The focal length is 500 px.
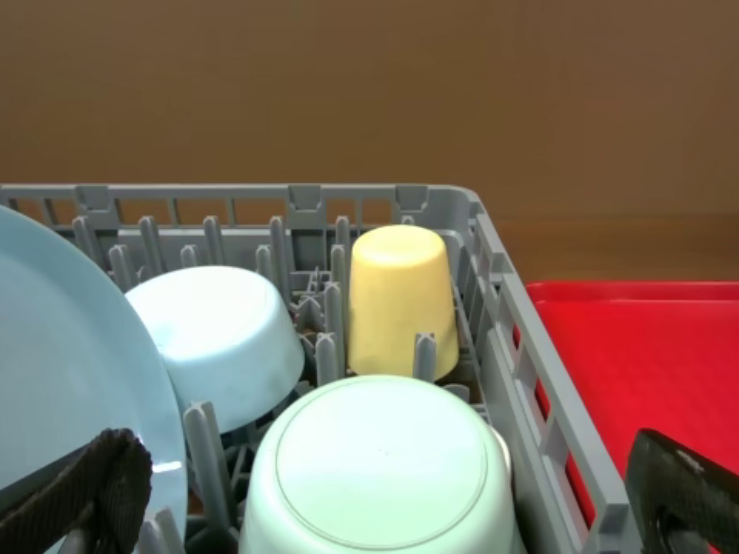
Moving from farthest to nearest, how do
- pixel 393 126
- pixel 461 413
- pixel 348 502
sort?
pixel 393 126 > pixel 461 413 > pixel 348 502

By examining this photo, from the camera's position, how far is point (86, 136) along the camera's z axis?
0.57 metres

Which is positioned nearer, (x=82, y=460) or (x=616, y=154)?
(x=82, y=460)

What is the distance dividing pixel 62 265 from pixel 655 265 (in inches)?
21.12

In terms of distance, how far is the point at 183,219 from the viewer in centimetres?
46.7

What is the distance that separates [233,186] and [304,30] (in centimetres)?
20.2

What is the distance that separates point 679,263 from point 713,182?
18.2 cm

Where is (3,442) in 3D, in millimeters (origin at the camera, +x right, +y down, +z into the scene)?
(-150, 68, 209)

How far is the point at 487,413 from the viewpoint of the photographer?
31.6 centimetres

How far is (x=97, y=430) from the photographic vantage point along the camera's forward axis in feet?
0.76

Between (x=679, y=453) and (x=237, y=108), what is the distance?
565 mm

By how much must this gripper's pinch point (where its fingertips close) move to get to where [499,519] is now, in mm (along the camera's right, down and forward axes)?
(43, 52, 79)

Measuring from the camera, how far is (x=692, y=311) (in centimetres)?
43.9

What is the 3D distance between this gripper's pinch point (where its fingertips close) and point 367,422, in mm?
114

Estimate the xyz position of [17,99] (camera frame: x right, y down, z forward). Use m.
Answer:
(-0.378, -0.192, 0.548)

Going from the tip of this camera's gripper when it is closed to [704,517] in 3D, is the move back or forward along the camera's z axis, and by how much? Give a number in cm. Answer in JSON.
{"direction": "back", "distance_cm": 2.5}

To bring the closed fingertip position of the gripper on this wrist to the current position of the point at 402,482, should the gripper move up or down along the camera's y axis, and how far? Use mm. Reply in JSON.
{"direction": "down", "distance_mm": 41}

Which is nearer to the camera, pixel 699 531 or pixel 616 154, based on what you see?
pixel 699 531

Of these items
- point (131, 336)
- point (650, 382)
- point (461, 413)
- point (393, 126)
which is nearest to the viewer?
point (461, 413)

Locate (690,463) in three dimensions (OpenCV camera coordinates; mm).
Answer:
(50, 29, 75)

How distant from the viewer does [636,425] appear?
1.065ft

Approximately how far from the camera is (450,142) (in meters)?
0.59

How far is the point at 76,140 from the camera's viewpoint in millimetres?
574

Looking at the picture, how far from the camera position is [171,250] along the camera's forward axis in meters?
0.46

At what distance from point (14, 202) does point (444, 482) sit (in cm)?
47.1

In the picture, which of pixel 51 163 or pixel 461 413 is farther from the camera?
pixel 51 163

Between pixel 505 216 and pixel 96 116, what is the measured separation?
19.43 inches
